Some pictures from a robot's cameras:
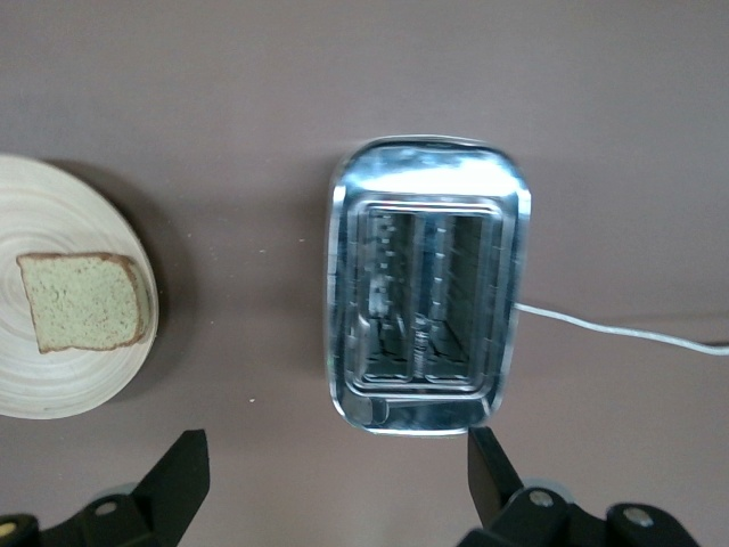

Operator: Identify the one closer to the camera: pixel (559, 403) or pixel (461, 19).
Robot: Pixel (461, 19).
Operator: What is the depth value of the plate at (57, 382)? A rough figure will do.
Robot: 53cm.
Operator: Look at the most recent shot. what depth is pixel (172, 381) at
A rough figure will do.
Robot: 56cm.
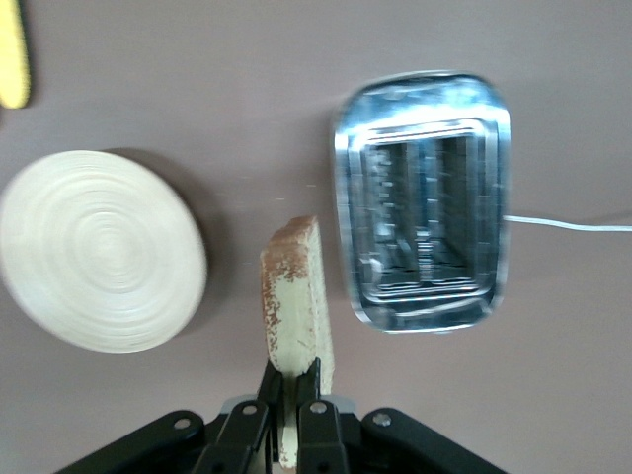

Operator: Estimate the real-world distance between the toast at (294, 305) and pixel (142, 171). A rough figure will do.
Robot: 45cm.
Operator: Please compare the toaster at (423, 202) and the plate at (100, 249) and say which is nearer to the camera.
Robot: The toaster.
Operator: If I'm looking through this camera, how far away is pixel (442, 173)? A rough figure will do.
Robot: 45cm.
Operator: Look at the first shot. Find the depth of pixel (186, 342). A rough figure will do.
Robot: 55cm.
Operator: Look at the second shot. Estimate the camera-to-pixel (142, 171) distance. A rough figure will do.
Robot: 51cm.
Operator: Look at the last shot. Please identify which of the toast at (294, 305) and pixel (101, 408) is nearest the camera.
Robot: The toast at (294, 305).
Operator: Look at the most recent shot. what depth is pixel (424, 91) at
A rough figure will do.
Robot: 32cm.
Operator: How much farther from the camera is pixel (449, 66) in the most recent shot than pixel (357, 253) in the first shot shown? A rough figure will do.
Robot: 14cm.
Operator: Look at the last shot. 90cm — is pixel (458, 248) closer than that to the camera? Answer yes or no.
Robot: Yes.
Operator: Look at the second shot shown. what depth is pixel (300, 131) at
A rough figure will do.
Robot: 51cm.
